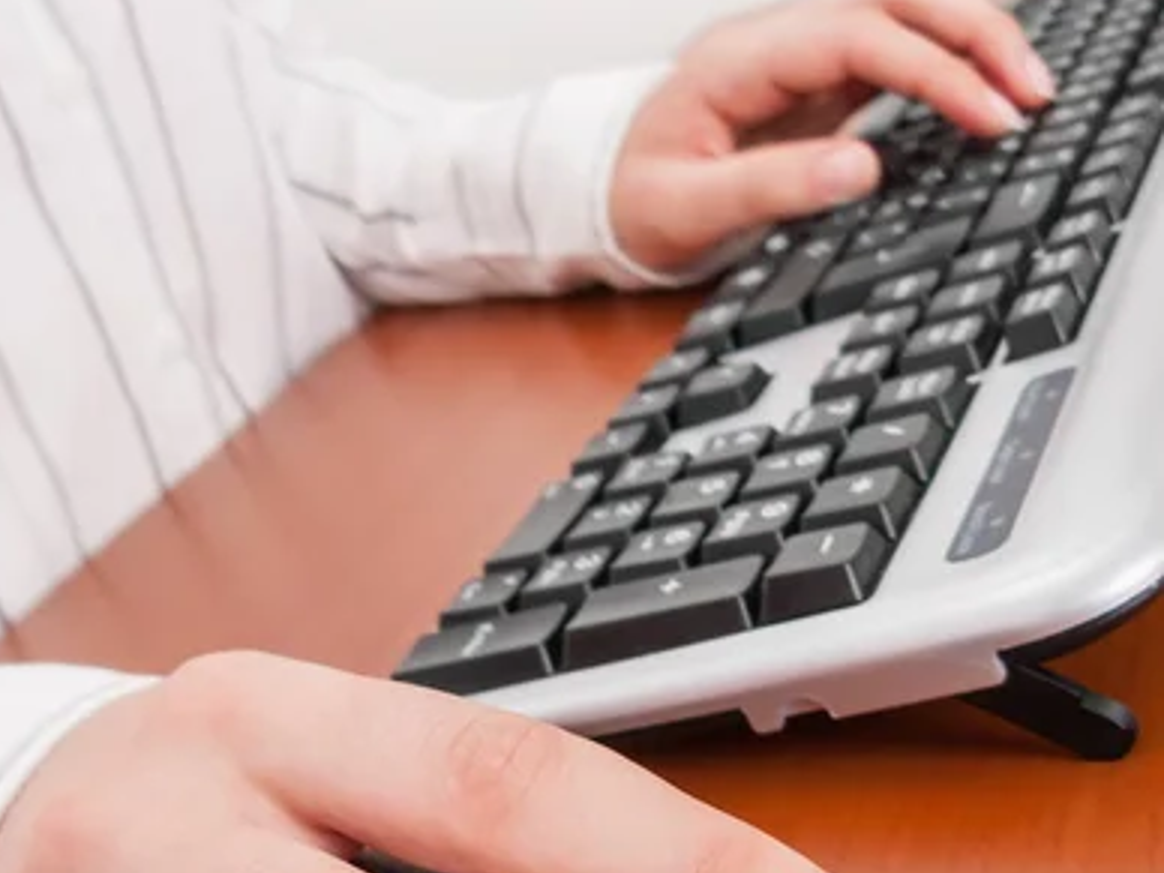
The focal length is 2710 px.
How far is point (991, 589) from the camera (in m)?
0.38
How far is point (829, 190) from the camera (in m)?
0.60
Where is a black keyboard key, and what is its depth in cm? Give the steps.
Position in the image: (664, 613)
Edges: (565, 643), (757, 580)
Size in the image = sqrt((757 - 565)**2 + (643 - 580)**2) = 202 px
True size ~ 3.1 cm
Depth = focal length * true size / size in the image = 2710 * 3.1 / 202 = 41.6 cm
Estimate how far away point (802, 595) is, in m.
0.40
